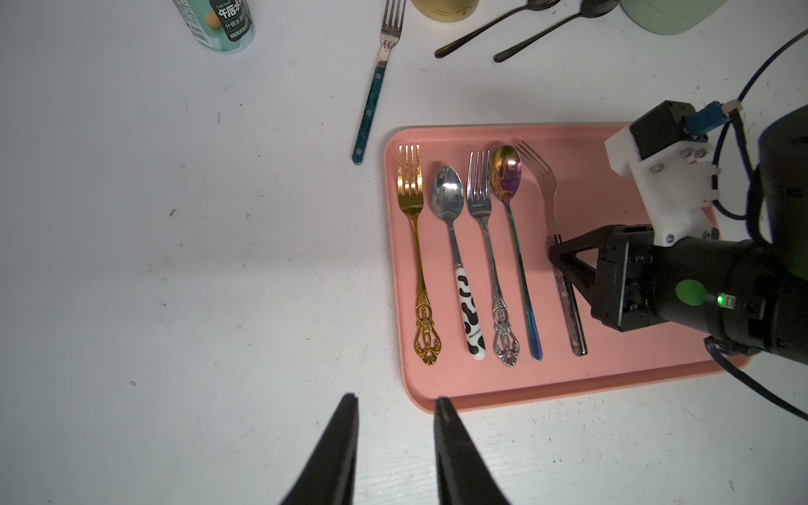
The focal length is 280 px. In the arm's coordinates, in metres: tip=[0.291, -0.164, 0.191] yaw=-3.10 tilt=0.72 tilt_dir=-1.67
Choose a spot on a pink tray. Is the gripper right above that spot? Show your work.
Pink tray: pixel (633, 363)
Spot straight below the gripper: (376, 351)
Offset right in the picture ≈ 0.265 m
Offset up in the picture ≈ -0.014 m
Picture right, in the arm's axes = (cos(yaw), sin(yaw)) = (cos(-3.10), sin(-3.10)) = (-0.999, -0.042)
Picture up, in the arm's axes = (-sin(yaw), cos(yaw)) = (0.042, -0.999)
Move = offset right × picture right + offset up × picture up = 0.265 × (-0.999, -0.042) + (-0.014) × (0.042, -0.999) = (-0.265, 0.003) m
Target = tip + move = (0.291, -0.164) + (-0.265, 0.003) = (0.026, -0.161) m
Length of the move = √((-0.265)² + 0.003²) = 0.265 m
Lined up (within 0.02 m)? 0.265 ≥ 0.02, so no
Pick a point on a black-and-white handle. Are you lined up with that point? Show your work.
Black-and-white handle: pixel (470, 314)
Spot straight below the gripper: (376, 351)
Offset right in the picture ≈ 0.088 m
Offset up in the picture ≈ 0.031 m
Picture right, in the arm's axes = (cos(yaw), sin(yaw)) = (cos(-3.10), sin(-3.10)) = (-0.999, -0.042)
Picture up, in the arm's axes = (-sin(yaw), cos(yaw)) = (0.042, -0.999)
Move = offset right × picture right + offset up × picture up = 0.088 × (-0.999, -0.042) + 0.031 × (0.042, -0.999) = (-0.087, -0.035) m
Target = tip + move = (0.291, -0.164) + (-0.087, -0.035) = (0.204, -0.199) m
Length of the move = √((-0.087)² + (-0.035)²) = 0.094 m
Lined up (within 0.02 m)? 0.094 ≥ 0.02, so no
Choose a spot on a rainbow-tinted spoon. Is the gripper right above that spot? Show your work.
Rainbow-tinted spoon: pixel (506, 172)
Spot straight below the gripper: (376, 351)
Offset right in the picture ≈ 0.133 m
Offset up in the picture ≈ 0.170 m
Picture right, in the arm's axes = (cos(yaw), sin(yaw)) = (cos(-3.10), sin(-3.10)) = (-0.999, -0.042)
Picture up, in the arm's axes = (-sin(yaw), cos(yaw)) = (0.042, -0.999)
Move = offset right × picture right + offset up × picture up = 0.133 × (-0.999, -0.042) + 0.170 × (0.042, -0.999) = (-0.126, -0.175) m
Target = tip + move = (0.291, -0.164) + (-0.126, -0.175) = (0.165, -0.339) m
Length of the move = √((-0.126)² + (-0.175)²) = 0.216 m
Lined up (within 0.02 m)? 0.216 ≥ 0.02, so no
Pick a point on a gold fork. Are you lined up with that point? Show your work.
Gold fork: pixel (410, 206)
Spot straight below the gripper: (376, 351)
Offset right in the picture ≈ 0.033 m
Offset up in the picture ≈ 0.134 m
Picture right, in the arm's axes = (cos(yaw), sin(yaw)) = (cos(-3.10), sin(-3.10)) = (-0.999, -0.042)
Picture up, in the arm's axes = (-sin(yaw), cos(yaw)) = (0.042, -0.999)
Move = offset right × picture right + offset up × picture up = 0.033 × (-0.999, -0.042) + 0.134 × (0.042, -0.999) = (-0.027, -0.135) m
Target = tip + move = (0.291, -0.164) + (-0.027, -0.135) = (0.264, -0.299) m
Length of the move = √((-0.027)² + (-0.135)²) = 0.138 m
Lined up (within 0.02 m)? 0.138 ≥ 0.02, so no
